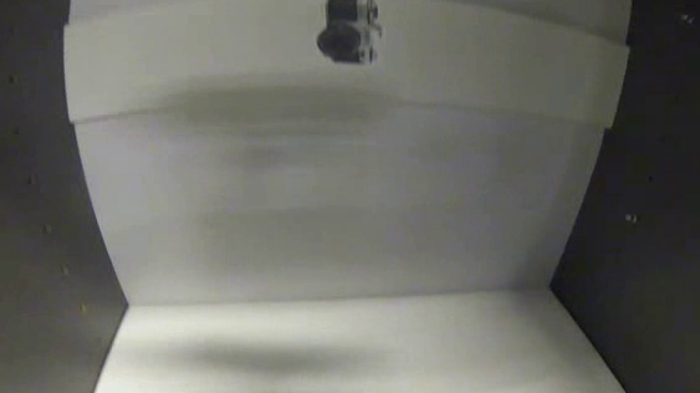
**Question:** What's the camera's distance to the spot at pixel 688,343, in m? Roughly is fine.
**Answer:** 0.15m, roughly.

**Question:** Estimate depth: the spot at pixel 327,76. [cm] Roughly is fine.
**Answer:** It's roughly 23cm from the lens.

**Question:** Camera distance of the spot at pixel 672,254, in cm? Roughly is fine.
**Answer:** Its depth is about 18cm.

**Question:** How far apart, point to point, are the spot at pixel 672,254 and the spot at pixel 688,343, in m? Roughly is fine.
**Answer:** approx 0.06m

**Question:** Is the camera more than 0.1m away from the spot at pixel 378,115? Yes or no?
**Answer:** yes

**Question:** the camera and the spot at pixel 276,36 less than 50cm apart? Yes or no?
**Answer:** yes

